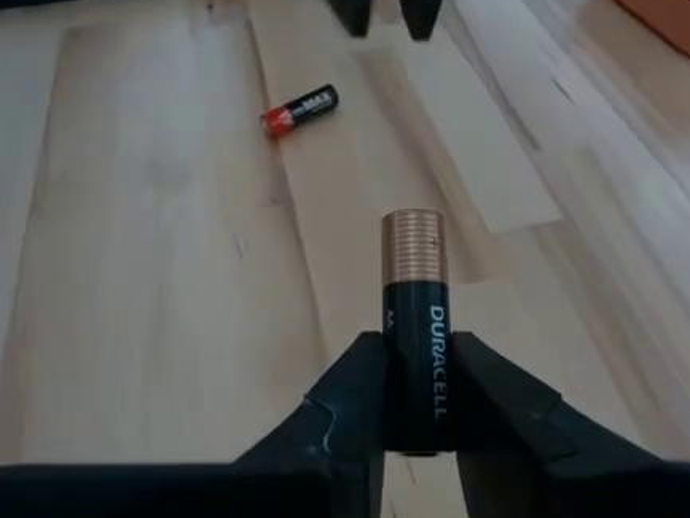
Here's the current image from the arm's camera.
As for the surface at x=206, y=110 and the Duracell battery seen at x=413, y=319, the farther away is the surface at x=206, y=110.
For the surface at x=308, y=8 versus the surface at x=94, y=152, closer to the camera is the surface at x=94, y=152.
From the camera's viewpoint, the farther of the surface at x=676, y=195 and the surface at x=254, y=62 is the surface at x=254, y=62.
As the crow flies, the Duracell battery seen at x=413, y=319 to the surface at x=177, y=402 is 5.8 inches.
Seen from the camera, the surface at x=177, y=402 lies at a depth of 8.3 inches.
